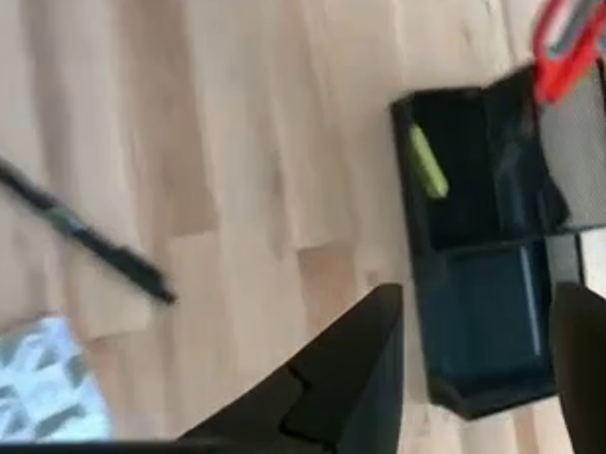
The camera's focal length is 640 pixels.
<question>How far is the spot at (79, 318) from me, looking through this camera (m)?</question>
<answer>It's about 0.387 metres away.</answer>
<question>What's the camera's distance to the spot at (405, 30) (m)?</question>
<answer>0.435 metres from the camera.</answer>
<question>What's the depth to the spot at (433, 24) (m)?</question>
<answer>I'd say 0.439 metres.</answer>
<question>What distance is there between the spot at (4, 117) and the spot at (139, 415) (m)?</question>
<answer>Best guess: 0.181 metres.</answer>
<question>Would you say the spot at (561, 239) is behind the spot at (4, 117), depth-wise, from the camera's view? Reply YES or NO.</question>
<answer>YES</answer>
<question>The spot at (139, 415) is how far from the camera (m)?</question>
<answer>About 0.392 metres from the camera.</answer>
<question>I'd like the distance from the camera to the spot at (413, 127). I need it in m.</question>
<answer>0.415 metres or so.</answer>
